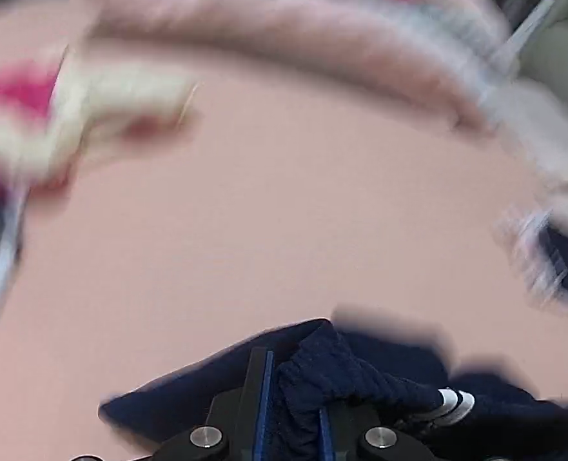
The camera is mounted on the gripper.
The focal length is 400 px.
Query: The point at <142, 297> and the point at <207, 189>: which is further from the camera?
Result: point at <207, 189>
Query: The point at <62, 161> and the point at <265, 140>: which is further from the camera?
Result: point at <265, 140>
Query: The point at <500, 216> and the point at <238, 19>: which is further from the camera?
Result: point at <238, 19>
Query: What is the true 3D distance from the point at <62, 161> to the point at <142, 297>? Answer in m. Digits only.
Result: 0.215
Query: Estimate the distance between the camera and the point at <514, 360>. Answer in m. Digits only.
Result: 0.376
